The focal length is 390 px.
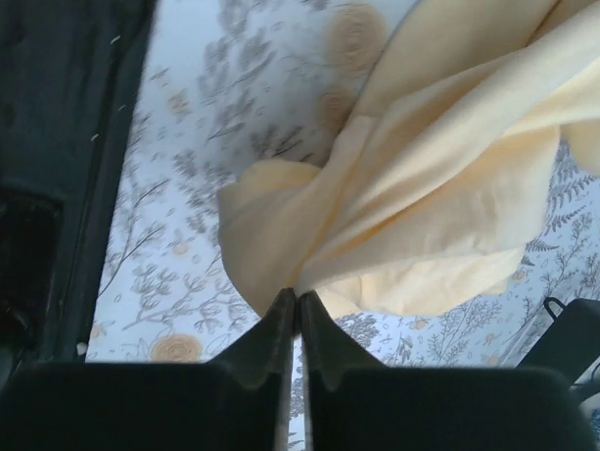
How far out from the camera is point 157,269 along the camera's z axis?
0.887 feet

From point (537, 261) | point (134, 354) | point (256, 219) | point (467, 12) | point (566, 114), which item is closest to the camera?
point (256, 219)

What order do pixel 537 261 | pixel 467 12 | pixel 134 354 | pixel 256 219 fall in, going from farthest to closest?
pixel 537 261
pixel 134 354
pixel 467 12
pixel 256 219

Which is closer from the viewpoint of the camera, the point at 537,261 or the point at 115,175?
the point at 115,175

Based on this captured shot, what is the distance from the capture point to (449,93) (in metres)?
0.21

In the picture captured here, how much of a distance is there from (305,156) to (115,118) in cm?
11.7

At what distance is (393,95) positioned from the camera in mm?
246

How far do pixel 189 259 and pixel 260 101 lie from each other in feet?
0.39

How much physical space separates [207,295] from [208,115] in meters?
0.14

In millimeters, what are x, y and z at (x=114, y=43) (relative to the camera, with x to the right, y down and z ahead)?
(-97, -94, 199)

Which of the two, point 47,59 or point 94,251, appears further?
point 94,251

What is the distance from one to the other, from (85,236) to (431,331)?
323 millimetres

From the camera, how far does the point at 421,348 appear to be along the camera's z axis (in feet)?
1.30

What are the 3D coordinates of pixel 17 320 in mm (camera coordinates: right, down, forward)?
(-179, 60, 239)

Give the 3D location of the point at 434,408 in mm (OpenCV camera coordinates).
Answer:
(12, 16, 33)

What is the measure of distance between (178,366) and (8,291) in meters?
0.26

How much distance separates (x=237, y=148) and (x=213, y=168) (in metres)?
0.02

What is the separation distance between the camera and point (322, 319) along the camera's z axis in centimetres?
10.2

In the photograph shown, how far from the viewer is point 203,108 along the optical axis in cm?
22.6

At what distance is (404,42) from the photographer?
0.23 m

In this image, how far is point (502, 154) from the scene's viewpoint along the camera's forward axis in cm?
20.9

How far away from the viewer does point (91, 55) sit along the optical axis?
0.652 ft

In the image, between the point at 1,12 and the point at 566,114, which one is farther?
the point at 566,114
